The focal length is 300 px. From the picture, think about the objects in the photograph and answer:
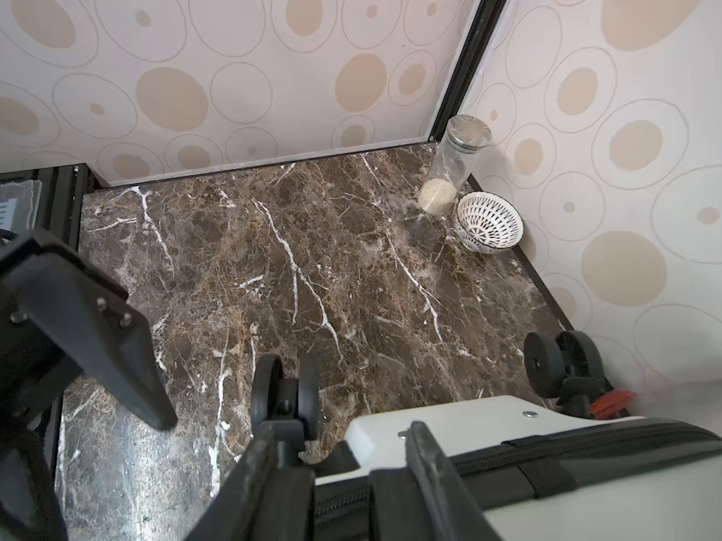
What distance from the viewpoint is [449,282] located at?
0.518 metres

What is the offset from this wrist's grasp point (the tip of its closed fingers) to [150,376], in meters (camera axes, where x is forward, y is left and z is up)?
(0.044, 0.096, 0.003)

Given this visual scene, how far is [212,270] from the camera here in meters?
0.455

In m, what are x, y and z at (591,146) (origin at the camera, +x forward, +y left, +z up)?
(0.466, -0.335, 0.170)

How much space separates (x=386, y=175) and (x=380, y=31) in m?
0.225

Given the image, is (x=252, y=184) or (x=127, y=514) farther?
(x=252, y=184)

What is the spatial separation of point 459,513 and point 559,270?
586mm

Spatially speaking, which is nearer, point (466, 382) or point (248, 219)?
point (466, 382)

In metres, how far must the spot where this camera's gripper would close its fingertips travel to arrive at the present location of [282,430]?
0.148

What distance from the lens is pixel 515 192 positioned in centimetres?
60.1

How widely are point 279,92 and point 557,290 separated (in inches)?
23.39

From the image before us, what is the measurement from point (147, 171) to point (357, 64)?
440mm

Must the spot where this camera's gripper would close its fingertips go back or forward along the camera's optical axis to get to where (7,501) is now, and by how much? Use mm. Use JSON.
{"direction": "forward", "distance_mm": 27}

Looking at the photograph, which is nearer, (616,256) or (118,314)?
(118,314)

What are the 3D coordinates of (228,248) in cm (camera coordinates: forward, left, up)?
(47.7, 21.6, 3.4)

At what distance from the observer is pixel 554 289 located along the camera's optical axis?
0.564m

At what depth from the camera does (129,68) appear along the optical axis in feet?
1.383

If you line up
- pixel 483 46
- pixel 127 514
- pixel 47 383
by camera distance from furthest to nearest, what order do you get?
pixel 483 46
pixel 127 514
pixel 47 383

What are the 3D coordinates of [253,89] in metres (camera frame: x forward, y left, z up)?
(0.515, 0.189, 0.293)

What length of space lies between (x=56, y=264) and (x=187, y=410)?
11.74 inches

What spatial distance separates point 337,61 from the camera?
1.748ft

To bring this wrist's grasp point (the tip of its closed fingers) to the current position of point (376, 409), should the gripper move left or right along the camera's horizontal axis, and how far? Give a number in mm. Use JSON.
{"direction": "right", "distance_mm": 24}

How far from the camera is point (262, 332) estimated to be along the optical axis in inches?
16.68

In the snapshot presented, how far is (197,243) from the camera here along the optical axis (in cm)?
47.3

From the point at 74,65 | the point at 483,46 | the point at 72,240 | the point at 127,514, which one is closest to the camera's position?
the point at 127,514

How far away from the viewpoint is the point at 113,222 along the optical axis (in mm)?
465

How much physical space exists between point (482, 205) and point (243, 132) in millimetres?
464
